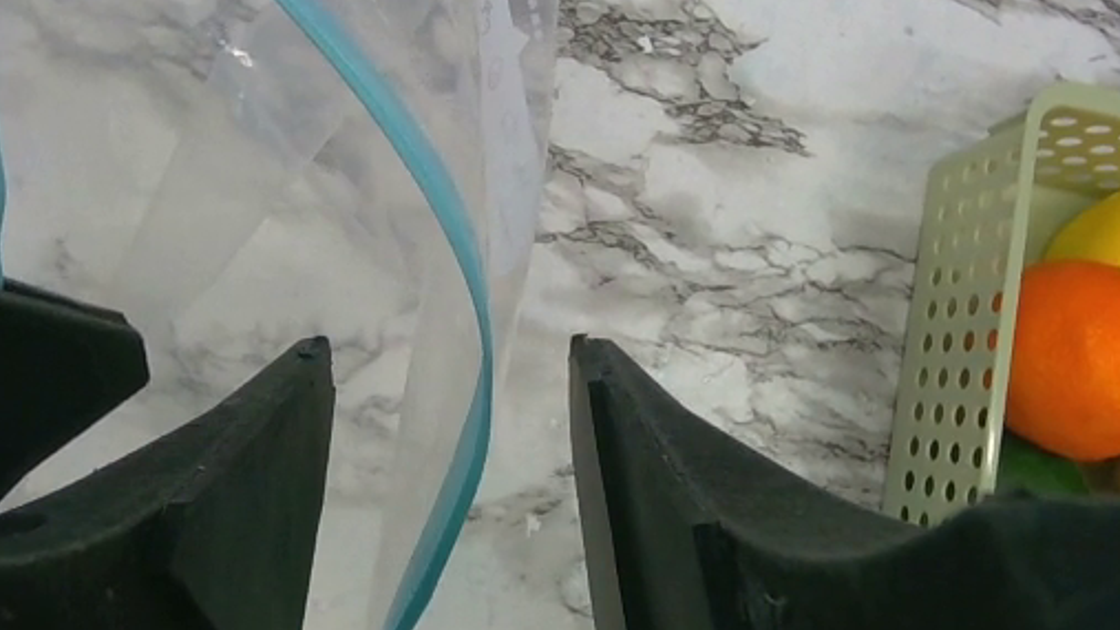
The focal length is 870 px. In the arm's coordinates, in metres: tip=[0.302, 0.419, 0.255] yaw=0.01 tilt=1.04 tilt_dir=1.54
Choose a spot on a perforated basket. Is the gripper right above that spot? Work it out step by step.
Perforated basket: at (1087, 142)
Where the gripper would land: (442, 383)
Error right in the picture ~ 0.266 m
Error up in the picture ~ 0.094 m
Picture right, in the arm's axes = (cos(yaw), sin(yaw)) = (cos(0.01), sin(0.01)) = (1.000, 0.010)
Picture up, in the arm's axes = (-sin(yaw), cos(yaw)) = (-0.010, 1.000)
Move = error right * picture right + error up * picture up = 0.266 * (1.000, 0.010) + 0.094 * (-0.010, 1.000) = (0.265, 0.097) m
New position = tip + move = (0.302, 0.419) + (0.265, 0.097) = (0.567, 0.516) m
Length of the move = sqrt(0.265**2 + 0.097**2) = 0.282 m
Lined up (within 0.02 m)? 0.282 >= 0.02, so no
